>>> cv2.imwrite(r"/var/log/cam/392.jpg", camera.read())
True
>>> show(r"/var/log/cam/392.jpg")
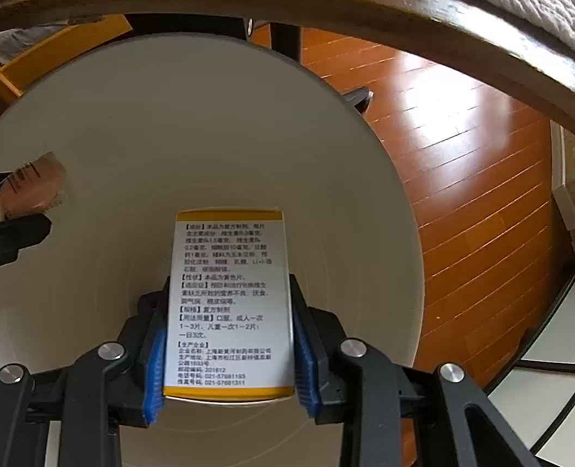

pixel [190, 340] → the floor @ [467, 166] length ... 1.124 m
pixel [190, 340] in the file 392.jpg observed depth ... 0.087 m
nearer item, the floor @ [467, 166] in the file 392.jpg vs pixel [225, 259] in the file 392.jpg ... pixel [225, 259] in the file 392.jpg
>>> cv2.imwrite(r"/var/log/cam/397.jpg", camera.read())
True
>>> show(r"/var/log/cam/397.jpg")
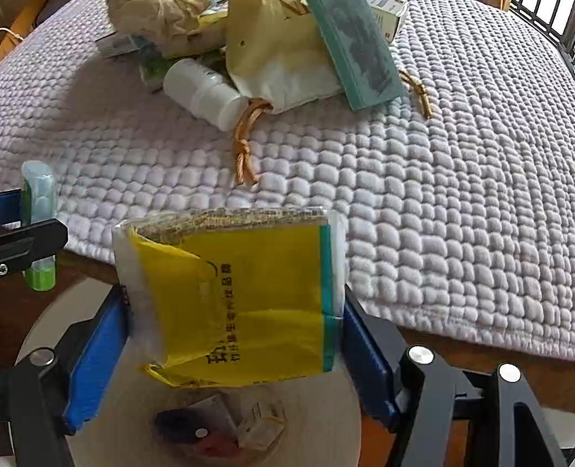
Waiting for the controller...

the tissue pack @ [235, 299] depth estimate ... 0.100 m
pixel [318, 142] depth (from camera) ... 0.197 m
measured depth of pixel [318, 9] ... 0.180 m
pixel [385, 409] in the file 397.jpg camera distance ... 0.070 m
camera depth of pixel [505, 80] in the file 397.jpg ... 0.239 m
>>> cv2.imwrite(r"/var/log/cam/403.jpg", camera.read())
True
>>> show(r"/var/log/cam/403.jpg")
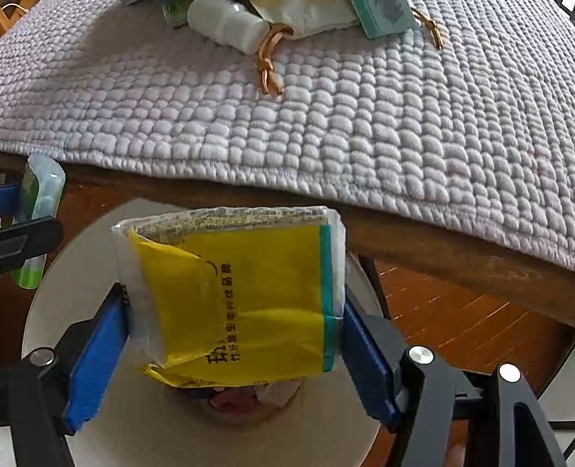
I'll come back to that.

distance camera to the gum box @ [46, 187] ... 0.120 m
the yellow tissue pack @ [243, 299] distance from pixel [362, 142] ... 0.104 m
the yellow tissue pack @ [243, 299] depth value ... 0.100 m
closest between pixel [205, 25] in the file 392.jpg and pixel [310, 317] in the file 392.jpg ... pixel [310, 317] in the file 392.jpg
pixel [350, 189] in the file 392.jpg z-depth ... 0.151 m
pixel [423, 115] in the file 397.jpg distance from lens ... 0.210 m
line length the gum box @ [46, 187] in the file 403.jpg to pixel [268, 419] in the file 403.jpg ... 0.399 m
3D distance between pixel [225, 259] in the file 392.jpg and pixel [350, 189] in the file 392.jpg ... 0.075 m
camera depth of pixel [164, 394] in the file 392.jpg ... 0.077 m
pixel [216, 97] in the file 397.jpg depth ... 0.184 m
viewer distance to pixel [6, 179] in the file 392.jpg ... 0.126 m
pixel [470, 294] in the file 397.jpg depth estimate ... 0.152 m
